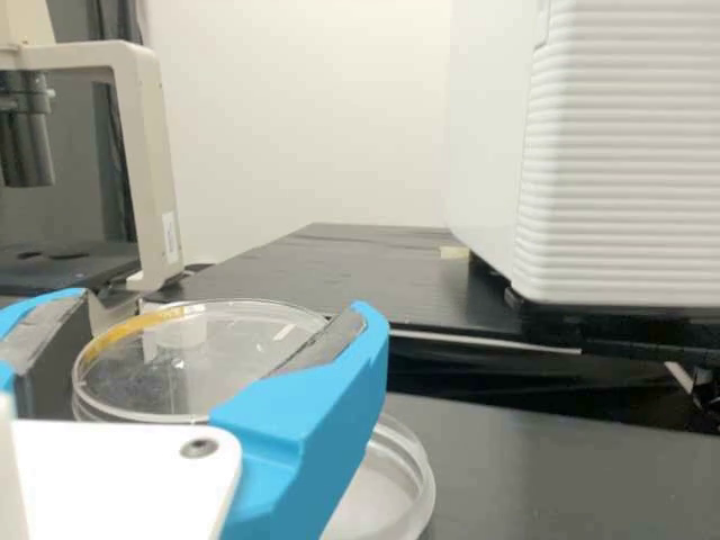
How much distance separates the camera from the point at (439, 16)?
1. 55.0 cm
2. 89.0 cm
2.
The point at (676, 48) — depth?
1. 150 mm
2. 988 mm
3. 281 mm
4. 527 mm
3.
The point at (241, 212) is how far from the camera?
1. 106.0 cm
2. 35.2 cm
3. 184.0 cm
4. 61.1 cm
1.
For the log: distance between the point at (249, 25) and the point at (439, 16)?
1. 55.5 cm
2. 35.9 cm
2.
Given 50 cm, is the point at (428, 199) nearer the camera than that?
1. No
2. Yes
1.
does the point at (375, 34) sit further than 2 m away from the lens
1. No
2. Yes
1.
